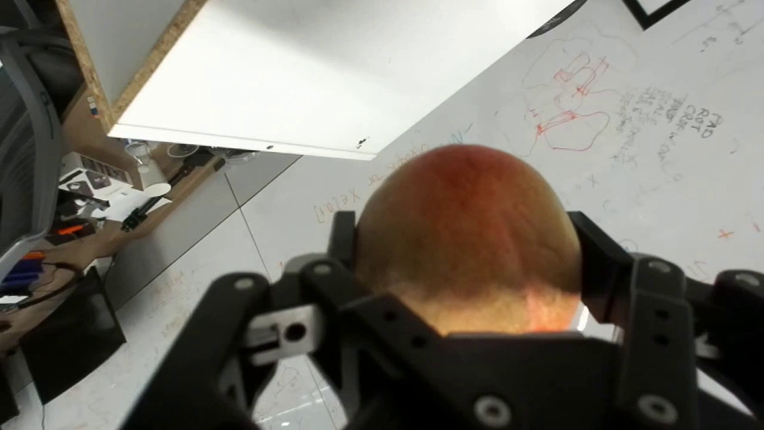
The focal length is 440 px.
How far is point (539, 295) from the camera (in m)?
0.13
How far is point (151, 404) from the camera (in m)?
0.07
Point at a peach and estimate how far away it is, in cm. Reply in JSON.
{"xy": [468, 221], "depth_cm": 13.2}
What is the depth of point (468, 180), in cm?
13.9
